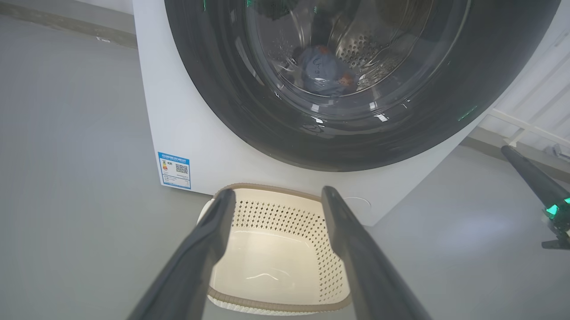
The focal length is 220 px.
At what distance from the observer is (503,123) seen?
3.980ft

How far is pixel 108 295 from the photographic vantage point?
34.9cm

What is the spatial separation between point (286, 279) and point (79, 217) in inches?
17.29

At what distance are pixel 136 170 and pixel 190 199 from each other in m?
0.158

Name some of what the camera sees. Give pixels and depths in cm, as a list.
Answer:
- blue label sticker (174, 170): 47.1 cm
- washing machine door (249, 116): 34.0 cm
- white railing (525, 126): 114.0 cm

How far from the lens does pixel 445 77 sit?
304 mm

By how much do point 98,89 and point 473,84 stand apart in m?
0.922

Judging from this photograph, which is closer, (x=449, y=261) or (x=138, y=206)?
(x=138, y=206)

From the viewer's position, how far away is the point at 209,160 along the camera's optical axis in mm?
445

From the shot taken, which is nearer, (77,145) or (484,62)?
(484,62)

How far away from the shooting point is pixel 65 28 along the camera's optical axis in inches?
30.60

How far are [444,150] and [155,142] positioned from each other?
1.845 ft

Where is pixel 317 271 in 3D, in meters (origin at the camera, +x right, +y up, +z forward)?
(0.073, -0.258, 0.477)

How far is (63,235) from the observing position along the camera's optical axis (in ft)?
1.280

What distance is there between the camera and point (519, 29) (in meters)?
0.243

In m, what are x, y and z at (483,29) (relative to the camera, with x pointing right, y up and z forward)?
(0.252, 0.160, 0.259)

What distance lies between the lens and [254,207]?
473 millimetres
